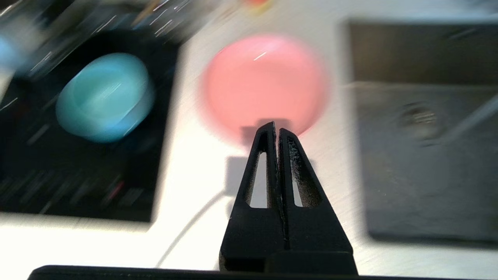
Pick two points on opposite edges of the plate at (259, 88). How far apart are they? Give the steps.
Real size ≈ 21.8 cm
Endpoints: (200, 101), (325, 74)
Apparent size = √((325 - 200)² + (101 - 74)²) = 128 px
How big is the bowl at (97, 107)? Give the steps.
Real size ≈ 16.7 cm
Endpoints: (71, 133), (144, 65)
Apparent size = √((144 - 71)² + (133 - 65)²) = 100 px
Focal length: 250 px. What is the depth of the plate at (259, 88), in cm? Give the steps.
Distance from the camera = focal length × real size / apparent size = 250 × 21.8 / 128 = 42.6 cm
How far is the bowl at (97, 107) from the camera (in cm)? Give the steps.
Distance from the camera = focal length × real size / apparent size = 250 × 16.7 / 100 = 41.8 cm
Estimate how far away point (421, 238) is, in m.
0.341
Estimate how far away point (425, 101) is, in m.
0.412
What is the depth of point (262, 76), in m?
0.435
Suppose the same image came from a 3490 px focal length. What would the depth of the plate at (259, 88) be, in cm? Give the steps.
Distance from the camera = focal length × real size / apparent size = 3490 × 21.8 / 128 = 594.4 cm
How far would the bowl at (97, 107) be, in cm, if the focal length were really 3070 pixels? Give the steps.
Distance from the camera = focal length × real size / apparent size = 3070 × 16.7 / 100 = 512.7 cm
